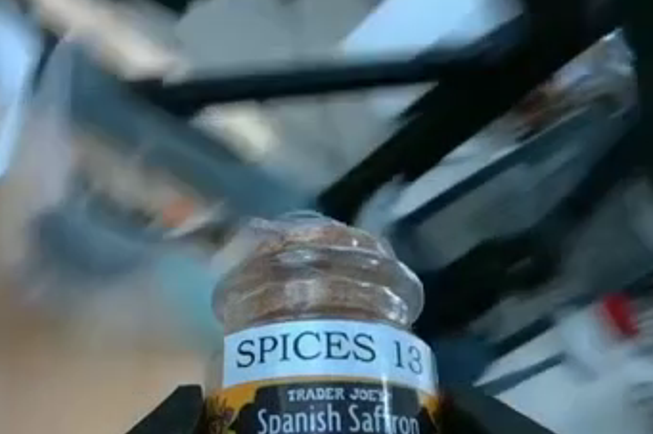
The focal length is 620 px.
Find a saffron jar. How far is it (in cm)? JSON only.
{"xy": [320, 412], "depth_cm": 8.6}
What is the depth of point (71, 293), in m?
0.332
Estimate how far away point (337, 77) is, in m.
0.445
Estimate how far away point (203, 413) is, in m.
0.095
